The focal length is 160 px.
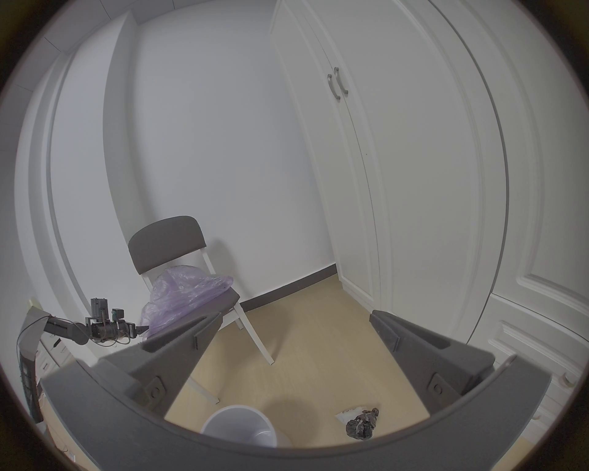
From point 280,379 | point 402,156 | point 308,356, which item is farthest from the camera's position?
point 308,356

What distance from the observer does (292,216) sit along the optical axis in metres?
1.071

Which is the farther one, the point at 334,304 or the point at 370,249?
the point at 334,304

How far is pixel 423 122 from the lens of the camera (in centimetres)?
23.9

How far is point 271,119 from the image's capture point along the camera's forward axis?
2.923ft

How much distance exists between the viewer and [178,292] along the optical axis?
0.507 metres

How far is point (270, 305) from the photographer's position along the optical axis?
1112 millimetres

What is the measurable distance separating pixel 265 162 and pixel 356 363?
3.887ft

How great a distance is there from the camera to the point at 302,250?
1141 millimetres

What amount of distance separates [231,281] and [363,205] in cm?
59.4

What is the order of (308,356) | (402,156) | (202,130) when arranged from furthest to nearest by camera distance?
(202,130) → (308,356) → (402,156)

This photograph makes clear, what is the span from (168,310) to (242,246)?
0.608 metres

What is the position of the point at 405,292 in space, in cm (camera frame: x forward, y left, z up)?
(48.2, -39.8, -20.4)

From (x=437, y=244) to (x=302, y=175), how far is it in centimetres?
88.7

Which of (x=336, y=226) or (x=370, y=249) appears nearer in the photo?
(x=370, y=249)

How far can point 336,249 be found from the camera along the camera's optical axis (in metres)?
0.909

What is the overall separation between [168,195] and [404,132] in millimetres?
1165

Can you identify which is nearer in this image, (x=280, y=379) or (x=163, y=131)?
(x=280, y=379)

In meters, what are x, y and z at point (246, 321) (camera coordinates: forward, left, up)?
(0.569, 0.192, -0.337)

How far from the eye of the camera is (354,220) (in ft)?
2.144

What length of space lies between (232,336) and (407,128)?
1.271 meters

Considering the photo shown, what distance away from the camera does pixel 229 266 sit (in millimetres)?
1008

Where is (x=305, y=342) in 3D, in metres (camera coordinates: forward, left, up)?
(0.738, -0.055, -0.557)
